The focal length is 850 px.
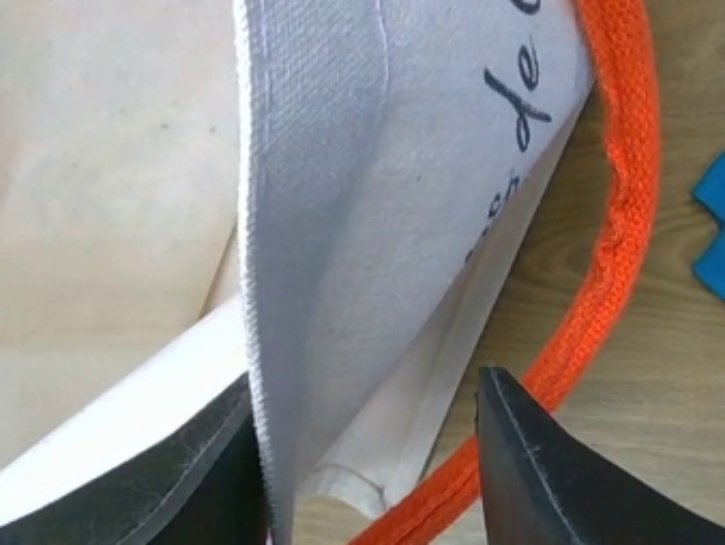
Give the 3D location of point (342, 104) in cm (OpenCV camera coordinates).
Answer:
(-0.2, -2.1, 10.6)

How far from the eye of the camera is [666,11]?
0.943ft

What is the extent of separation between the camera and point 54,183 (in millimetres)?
324

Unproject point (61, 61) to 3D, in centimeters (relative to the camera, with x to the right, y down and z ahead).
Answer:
(-10.8, -7.6, 30.9)

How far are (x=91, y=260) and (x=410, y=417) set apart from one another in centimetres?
14.3

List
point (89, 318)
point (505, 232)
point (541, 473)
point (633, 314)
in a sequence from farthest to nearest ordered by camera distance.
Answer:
1. point (89, 318)
2. point (505, 232)
3. point (633, 314)
4. point (541, 473)

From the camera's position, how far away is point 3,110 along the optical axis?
30.0 cm

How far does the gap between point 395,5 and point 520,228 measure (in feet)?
0.690

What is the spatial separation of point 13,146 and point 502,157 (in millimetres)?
222

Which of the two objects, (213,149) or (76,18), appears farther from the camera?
(213,149)

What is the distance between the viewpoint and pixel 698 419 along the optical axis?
0.275 meters

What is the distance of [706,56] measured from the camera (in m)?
0.279

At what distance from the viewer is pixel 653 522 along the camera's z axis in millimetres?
78

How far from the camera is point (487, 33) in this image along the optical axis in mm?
130

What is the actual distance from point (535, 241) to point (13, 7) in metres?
0.199

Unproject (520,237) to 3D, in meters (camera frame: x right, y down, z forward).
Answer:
(0.059, -0.013, 0.313)

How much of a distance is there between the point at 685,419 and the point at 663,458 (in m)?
0.015

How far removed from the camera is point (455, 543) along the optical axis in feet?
1.059

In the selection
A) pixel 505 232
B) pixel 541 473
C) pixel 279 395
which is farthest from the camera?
pixel 505 232

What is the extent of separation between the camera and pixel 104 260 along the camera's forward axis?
0.350 m

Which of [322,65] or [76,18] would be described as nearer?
[322,65]

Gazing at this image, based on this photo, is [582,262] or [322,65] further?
[582,262]

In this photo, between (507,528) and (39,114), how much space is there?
26.1 centimetres
